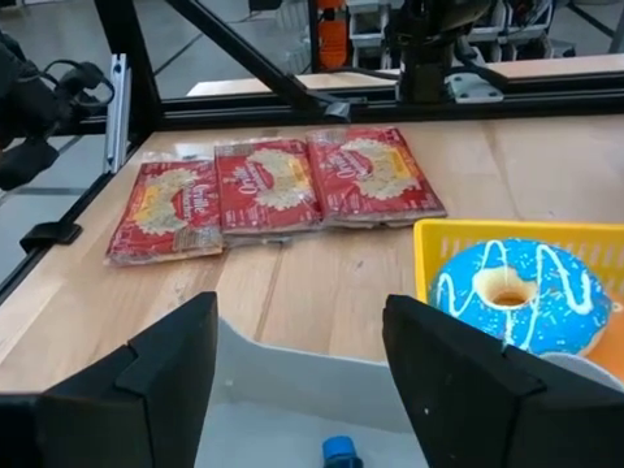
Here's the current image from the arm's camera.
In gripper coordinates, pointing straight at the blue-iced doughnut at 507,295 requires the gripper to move down.
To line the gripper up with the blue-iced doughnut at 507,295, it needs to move 4.8 inches right.
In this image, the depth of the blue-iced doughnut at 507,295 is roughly 8.7 inches.
